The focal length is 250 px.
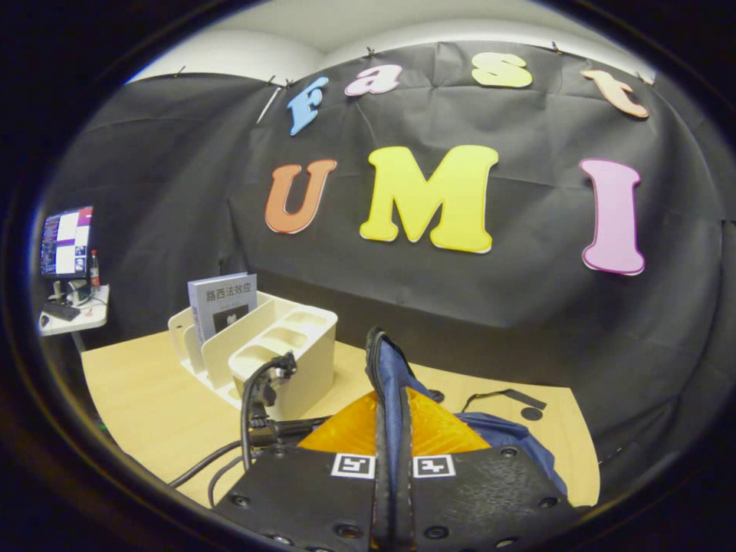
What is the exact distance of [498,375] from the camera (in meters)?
0.54

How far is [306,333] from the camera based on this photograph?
444mm

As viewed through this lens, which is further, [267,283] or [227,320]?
[267,283]

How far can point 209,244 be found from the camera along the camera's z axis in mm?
976

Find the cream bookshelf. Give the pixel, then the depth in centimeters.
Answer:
[264, 344], 40.2 centimeters

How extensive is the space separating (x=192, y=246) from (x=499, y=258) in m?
1.16

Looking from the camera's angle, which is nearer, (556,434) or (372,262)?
(556,434)

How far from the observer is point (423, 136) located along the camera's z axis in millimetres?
634

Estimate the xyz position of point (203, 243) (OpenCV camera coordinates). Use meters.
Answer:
(-0.741, -0.185, 0.950)

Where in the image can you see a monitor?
(65, 242)

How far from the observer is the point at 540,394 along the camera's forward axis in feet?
1.49

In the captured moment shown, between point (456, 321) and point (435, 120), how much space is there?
671mm

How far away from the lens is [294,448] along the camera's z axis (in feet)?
0.21

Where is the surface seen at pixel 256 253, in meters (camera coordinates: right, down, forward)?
(-0.456, -0.114, 0.958)

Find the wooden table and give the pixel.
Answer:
[150, 406]

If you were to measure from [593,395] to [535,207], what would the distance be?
59.5 centimetres

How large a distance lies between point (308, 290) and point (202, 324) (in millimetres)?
435

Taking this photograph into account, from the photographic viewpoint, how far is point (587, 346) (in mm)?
417

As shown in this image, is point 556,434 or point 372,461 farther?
point 556,434

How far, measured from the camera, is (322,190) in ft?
2.69
